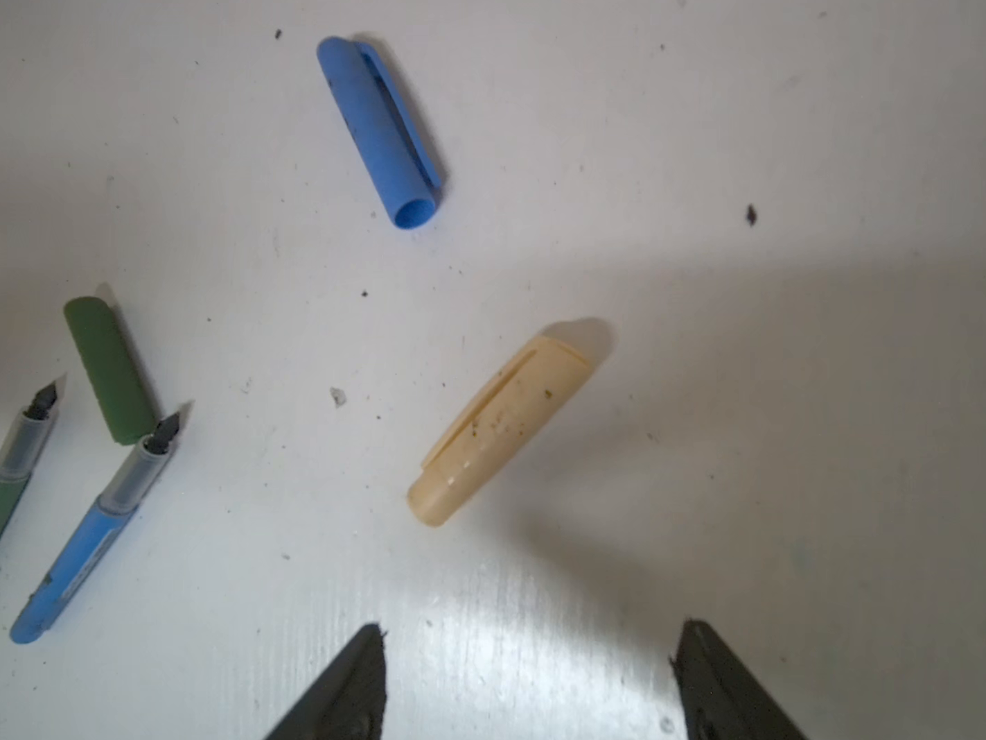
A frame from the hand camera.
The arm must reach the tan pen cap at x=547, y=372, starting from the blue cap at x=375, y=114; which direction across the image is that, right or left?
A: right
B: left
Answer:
A: right
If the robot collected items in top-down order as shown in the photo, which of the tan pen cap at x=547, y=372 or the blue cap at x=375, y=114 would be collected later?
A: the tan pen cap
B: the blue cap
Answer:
A: the tan pen cap
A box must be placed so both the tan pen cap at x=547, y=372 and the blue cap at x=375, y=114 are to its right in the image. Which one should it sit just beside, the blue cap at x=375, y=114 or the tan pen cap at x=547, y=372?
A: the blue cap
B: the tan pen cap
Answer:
A: the blue cap
